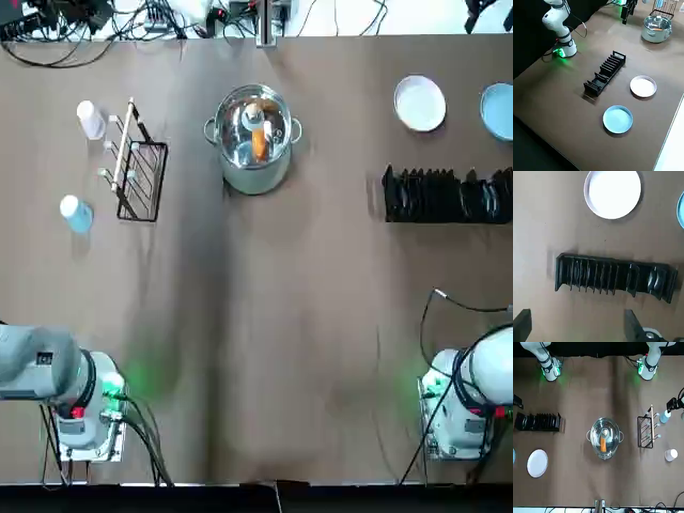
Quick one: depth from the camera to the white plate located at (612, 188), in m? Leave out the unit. 0.532
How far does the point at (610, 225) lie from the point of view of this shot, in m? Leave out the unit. 0.562
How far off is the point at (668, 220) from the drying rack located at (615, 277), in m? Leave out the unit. 0.272
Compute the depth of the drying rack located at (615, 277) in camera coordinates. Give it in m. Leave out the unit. 0.564
